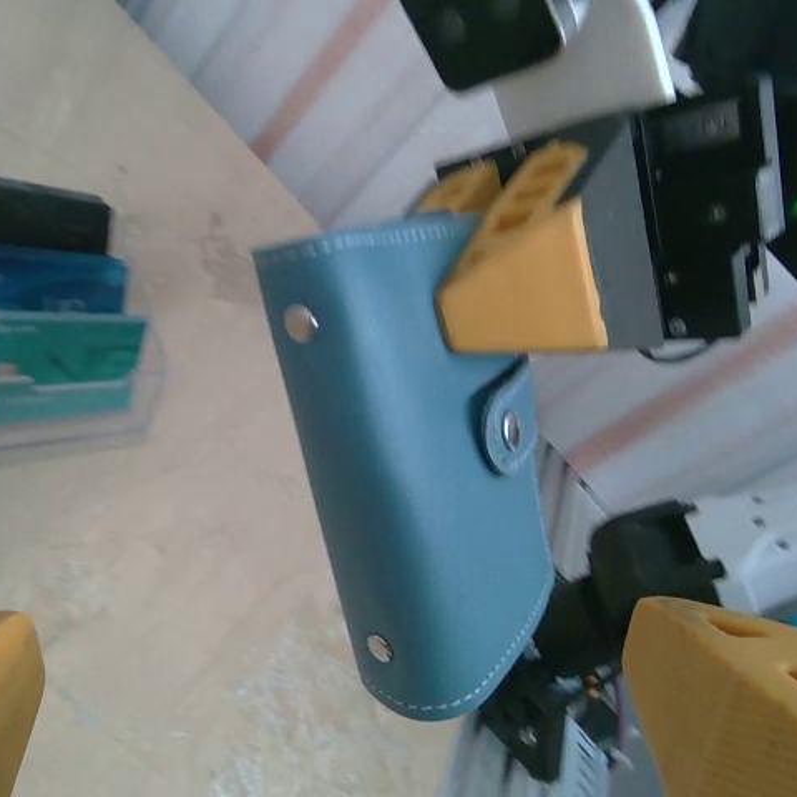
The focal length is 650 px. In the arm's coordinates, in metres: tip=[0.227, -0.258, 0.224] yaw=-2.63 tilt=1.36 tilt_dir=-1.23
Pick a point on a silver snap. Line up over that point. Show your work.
Silver snap: at (299, 322)
Spot straight below the gripper: below the picture
Offset right in the picture ~ -0.014 m
Offset up in the picture ~ 0.055 m
Picture right, in the arm's axes = (cos(yaw), sin(yaw)) = (cos(-2.63), sin(-2.63)) = (-0.872, -0.490)
Picture up, in the arm's axes = (-sin(yaw), cos(yaw)) = (0.490, -0.872)
Move = offset right * picture right + offset up * picture up = -0.014 * (-0.872, -0.490) + 0.055 * (0.490, -0.872) = (0.039, -0.041) m
Target = tip + move = (0.227, -0.258) + (0.039, -0.041) = (0.266, -0.299) m
Distance to move = sqrt(0.039**2 + (-0.041)**2) = 0.057 m
Already lined up (within 0.02 m)? 0.057 >= 0.02, so no
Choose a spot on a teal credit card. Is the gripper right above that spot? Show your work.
Teal credit card: at (55, 366)
Spot straight below the gripper: below the picture
Offset right in the picture ~ -0.036 m
Offset up in the picture ~ 0.201 m
Picture right, in the arm's axes = (cos(yaw), sin(yaw)) = (cos(-2.63), sin(-2.63)) = (-0.872, -0.490)
Picture up, in the arm's axes = (-sin(yaw), cos(yaw)) = (0.490, -0.872)
Move = offset right * picture right + offset up * picture up = -0.036 * (-0.872, -0.490) + 0.201 * (0.490, -0.872) = (0.130, -0.158) m
Target = tip + move = (0.227, -0.258) + (0.130, -0.158) = (0.357, -0.416) m
Distance to move = sqrt(0.130**2 + (-0.158)**2) = 0.205 m
Lined up (within 0.02 m)? 0.205 >= 0.02, so no
